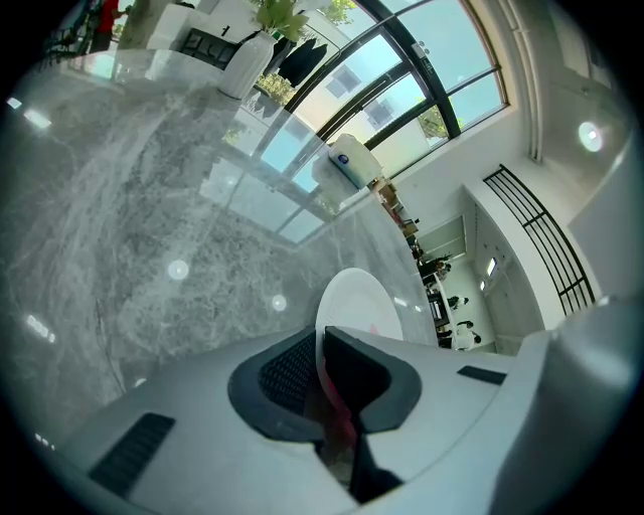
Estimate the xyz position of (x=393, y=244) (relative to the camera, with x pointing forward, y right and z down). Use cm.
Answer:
(42.6, 22.4, -2.0)

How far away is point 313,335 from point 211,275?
0.256 ft

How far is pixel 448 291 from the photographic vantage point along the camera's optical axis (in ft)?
13.648

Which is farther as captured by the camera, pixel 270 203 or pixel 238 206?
pixel 270 203

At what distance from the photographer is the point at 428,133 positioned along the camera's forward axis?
220.9 cm

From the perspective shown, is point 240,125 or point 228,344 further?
point 240,125

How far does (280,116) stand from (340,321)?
419 millimetres

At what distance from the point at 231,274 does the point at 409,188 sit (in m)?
3.840

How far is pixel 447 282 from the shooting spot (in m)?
4.277

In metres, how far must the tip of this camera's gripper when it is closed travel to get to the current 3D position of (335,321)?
0.021

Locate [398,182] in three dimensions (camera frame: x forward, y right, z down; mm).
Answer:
(2887, 1723, -1496)

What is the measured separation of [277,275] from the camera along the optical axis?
4.31 inches

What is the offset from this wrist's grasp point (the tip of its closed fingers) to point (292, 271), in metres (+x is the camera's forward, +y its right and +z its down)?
(0.011, -0.030, -0.038)

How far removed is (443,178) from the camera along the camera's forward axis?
266.5 centimetres

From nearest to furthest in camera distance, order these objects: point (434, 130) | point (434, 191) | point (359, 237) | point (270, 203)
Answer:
point (270, 203) → point (359, 237) → point (434, 130) → point (434, 191)

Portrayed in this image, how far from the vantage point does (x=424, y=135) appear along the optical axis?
7.423 feet

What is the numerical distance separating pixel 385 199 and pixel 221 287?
3.282 meters

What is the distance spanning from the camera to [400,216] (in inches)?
120.28

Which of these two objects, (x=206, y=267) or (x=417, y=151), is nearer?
(x=206, y=267)

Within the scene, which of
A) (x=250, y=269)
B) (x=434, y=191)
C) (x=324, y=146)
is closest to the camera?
(x=250, y=269)

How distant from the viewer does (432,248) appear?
4621 mm

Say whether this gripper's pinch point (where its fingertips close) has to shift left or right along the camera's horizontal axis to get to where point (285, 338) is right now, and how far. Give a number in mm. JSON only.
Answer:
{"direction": "left", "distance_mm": 29}

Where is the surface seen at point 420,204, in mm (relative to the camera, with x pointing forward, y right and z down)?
(3291, 2522, -1177)

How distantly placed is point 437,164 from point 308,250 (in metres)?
3.847

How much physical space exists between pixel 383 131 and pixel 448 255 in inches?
178.96

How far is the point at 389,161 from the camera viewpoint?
2.841 metres

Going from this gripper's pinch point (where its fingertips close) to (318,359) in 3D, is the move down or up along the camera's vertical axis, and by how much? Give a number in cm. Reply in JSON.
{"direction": "down", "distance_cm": 3.0}
